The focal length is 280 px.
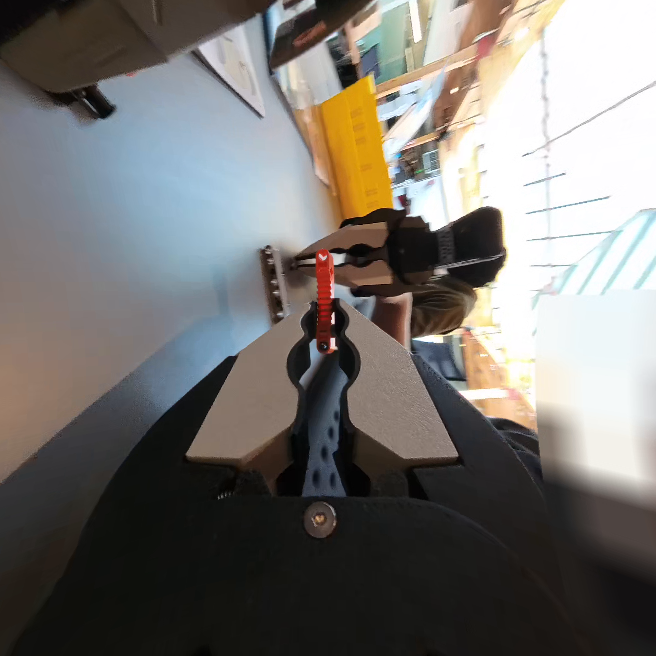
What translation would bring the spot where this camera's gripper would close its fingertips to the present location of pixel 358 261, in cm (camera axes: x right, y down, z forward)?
(3.6, -6.3, 17.0)

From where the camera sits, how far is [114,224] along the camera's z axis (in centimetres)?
9.8

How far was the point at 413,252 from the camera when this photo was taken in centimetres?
29.6

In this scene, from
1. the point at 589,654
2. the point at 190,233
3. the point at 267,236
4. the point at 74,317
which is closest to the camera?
the point at 589,654

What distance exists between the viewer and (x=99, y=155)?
9.7 cm

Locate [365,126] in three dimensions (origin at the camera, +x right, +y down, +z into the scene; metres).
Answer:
(0.070, -0.375, 0.514)

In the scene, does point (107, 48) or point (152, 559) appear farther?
point (107, 48)

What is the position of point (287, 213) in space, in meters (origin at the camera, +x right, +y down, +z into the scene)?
(-0.039, -0.111, 0.266)

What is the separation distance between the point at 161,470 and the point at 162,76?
6.90 inches

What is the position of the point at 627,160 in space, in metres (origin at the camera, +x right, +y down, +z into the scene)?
(5.336, -2.976, 4.898)

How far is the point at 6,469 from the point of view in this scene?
6.4cm

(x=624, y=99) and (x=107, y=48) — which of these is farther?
(x=624, y=99)

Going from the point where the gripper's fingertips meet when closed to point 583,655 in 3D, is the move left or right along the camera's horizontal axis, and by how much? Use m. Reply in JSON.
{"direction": "right", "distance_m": 0.035}

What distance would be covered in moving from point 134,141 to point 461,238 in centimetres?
25.3

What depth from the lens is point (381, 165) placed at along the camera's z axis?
1.730 ft

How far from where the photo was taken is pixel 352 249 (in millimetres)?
299

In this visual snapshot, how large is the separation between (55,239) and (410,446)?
114 mm

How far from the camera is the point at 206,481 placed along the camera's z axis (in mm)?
60

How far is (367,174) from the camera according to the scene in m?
0.539

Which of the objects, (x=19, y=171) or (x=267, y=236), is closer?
(x=19, y=171)

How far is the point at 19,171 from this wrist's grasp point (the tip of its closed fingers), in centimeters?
11.8

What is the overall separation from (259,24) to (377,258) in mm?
264

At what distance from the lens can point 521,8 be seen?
4.274 meters

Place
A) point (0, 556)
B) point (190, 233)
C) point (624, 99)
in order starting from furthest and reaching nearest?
point (624, 99) > point (190, 233) > point (0, 556)

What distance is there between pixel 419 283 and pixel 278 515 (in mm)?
288

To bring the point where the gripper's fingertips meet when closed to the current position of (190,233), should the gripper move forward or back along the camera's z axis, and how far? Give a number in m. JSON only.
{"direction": "back", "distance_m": 0.019}
